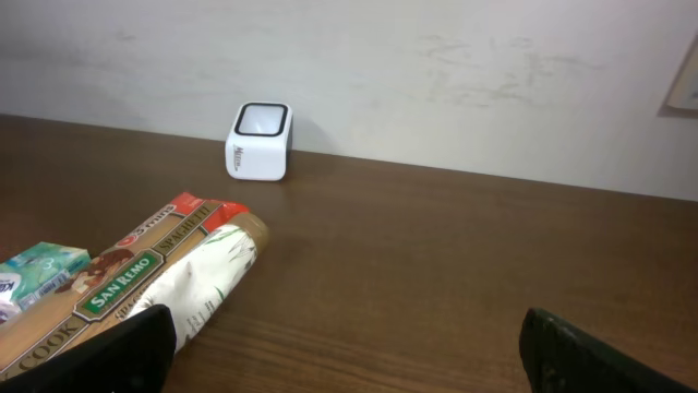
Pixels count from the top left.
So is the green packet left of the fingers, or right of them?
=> Left
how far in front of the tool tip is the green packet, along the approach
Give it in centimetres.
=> 15.0 centimeters
